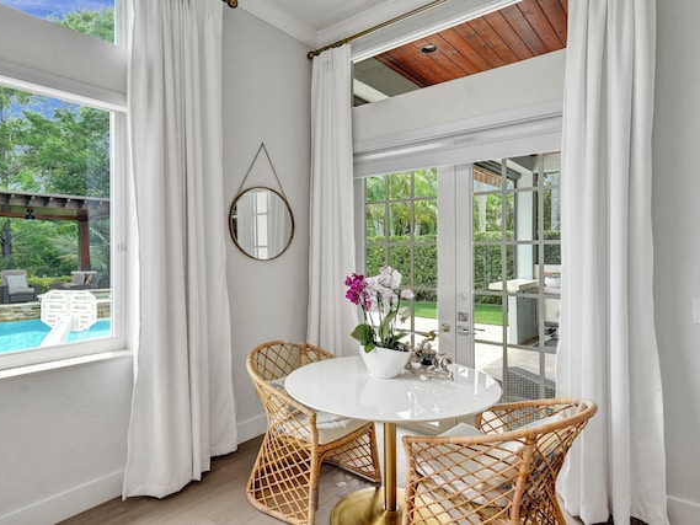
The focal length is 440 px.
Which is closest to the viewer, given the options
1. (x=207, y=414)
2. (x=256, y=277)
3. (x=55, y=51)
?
(x=55, y=51)

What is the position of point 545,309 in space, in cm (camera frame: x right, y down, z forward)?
(111, 27, 251)

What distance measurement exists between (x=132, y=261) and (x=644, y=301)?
2.54 metres

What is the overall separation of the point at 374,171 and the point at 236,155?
964 millimetres

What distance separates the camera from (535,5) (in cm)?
243

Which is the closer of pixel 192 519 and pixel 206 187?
pixel 192 519

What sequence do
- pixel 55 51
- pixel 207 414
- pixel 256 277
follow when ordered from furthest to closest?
pixel 256 277 > pixel 207 414 > pixel 55 51

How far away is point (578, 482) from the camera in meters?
2.14

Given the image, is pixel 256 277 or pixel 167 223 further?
pixel 256 277

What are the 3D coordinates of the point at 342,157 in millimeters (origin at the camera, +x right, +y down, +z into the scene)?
(-54, -736, 3066)

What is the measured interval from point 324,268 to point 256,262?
19.3 inches

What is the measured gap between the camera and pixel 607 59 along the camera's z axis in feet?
6.87

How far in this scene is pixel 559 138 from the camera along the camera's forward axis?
2380mm

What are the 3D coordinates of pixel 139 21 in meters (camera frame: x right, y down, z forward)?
(-1.08, -1.24, 2.20)

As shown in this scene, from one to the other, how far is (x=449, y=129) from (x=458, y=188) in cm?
37

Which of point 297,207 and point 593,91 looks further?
point 297,207

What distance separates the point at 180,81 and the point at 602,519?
3065mm

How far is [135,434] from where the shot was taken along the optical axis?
2192 mm

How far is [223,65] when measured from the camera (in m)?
2.76

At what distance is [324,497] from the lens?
7.35 ft

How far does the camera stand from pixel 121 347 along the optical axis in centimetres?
234

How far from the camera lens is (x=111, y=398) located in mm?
2218

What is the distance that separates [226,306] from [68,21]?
167 centimetres
